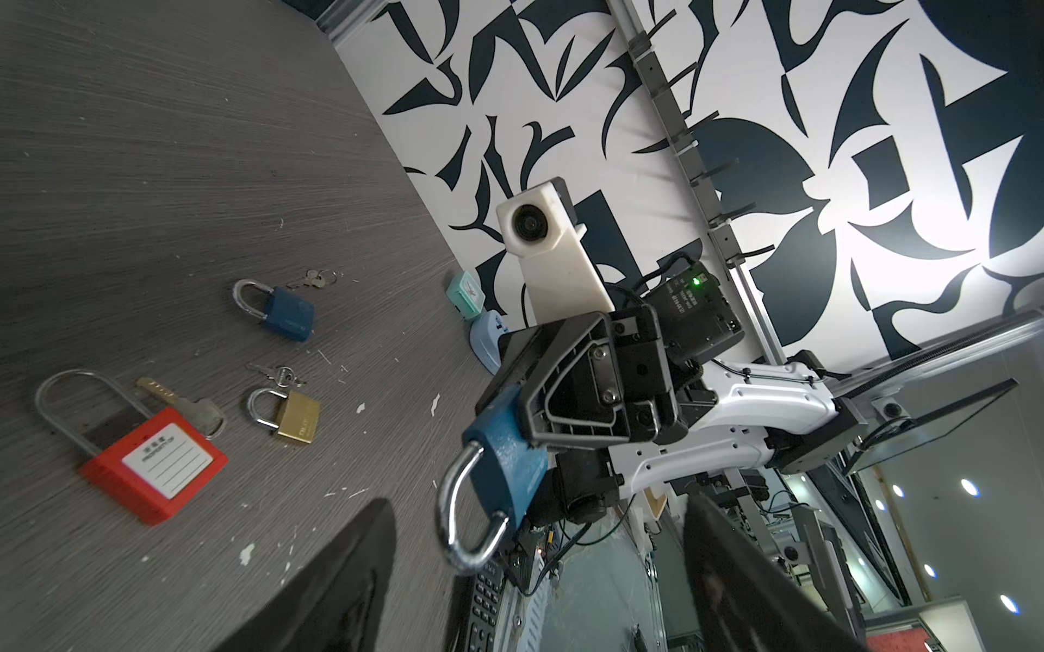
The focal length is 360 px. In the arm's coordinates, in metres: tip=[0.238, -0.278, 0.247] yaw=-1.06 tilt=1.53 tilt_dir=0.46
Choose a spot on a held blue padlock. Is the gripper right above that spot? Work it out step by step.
Held blue padlock: at (503, 457)
Spot straight below the gripper: below the picture
Error right in the picture ≈ 0.004 m
Error up in the picture ≈ 0.028 m
Picture right, in the arm's axes = (cos(yaw), sin(yaw)) = (cos(-1.06), sin(-1.06)) = (0.489, -0.872)
Picture up, in the arm's axes = (-sin(yaw), cos(yaw)) = (0.872, 0.489)
Move = error right × picture right + error up × picture up = 0.004 × (0.489, -0.872) + 0.028 × (0.872, 0.489) = (0.026, 0.010) m
Target = tip + move = (0.238, -0.278) + (0.026, 0.010) = (0.264, -0.268) m
Distance to move = √(0.026² + 0.010²) = 0.028 m
Lined up (within 0.02 m)? 0.028 ≥ 0.02, so no
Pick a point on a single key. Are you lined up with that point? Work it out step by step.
Single key: at (181, 401)
Spot straight below the gripper: below the picture
Error right in the picture ≈ -0.065 m
Error up in the picture ≈ 0.122 m
Picture right, in the arm's axes = (cos(yaw), sin(yaw)) = (cos(-1.06), sin(-1.06)) = (0.489, -0.872)
Picture up, in the arm's axes = (-sin(yaw), cos(yaw)) = (0.872, 0.489)
Move = error right × picture right + error up × picture up = -0.065 × (0.489, -0.872) + 0.122 × (0.872, 0.489) = (0.075, 0.116) m
Target = tip + move = (0.238, -0.278) + (0.075, 0.116) = (0.313, -0.162) m
Distance to move = √(0.075² + 0.116²) = 0.138 m
Lined up (within 0.02 m)? 0.138 ≥ 0.02, so no
